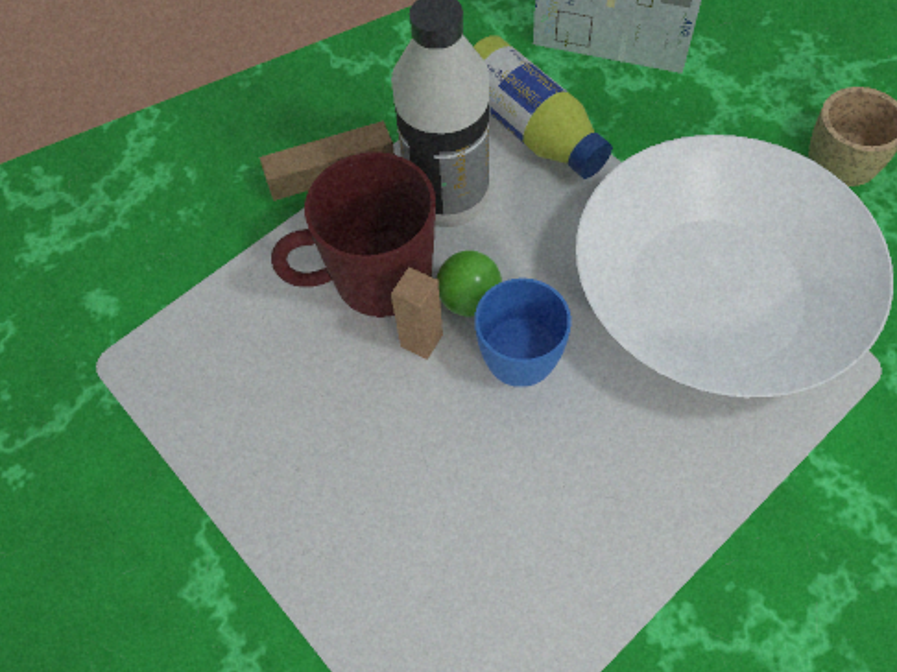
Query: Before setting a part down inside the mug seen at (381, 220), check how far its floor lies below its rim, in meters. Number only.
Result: 0.074
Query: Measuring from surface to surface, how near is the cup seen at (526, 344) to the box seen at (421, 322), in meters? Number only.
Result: 0.024
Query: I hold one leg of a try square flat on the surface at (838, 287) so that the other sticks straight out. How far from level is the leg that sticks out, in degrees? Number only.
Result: 44
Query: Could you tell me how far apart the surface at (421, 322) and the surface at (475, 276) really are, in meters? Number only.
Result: 0.050
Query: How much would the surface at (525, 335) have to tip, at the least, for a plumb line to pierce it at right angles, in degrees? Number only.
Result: 0
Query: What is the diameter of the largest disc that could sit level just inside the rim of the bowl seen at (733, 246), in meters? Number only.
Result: 0.187
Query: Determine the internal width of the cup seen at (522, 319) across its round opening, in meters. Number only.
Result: 0.053
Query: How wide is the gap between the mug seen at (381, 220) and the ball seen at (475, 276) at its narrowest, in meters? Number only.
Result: 0.006
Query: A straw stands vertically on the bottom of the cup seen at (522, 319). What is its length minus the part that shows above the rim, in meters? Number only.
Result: 0.040
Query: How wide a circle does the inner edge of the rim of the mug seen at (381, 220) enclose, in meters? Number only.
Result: 0.074
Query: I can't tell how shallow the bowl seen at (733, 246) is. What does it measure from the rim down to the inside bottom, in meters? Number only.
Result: 0.043
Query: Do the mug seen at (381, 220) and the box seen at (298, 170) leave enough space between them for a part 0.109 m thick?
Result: No
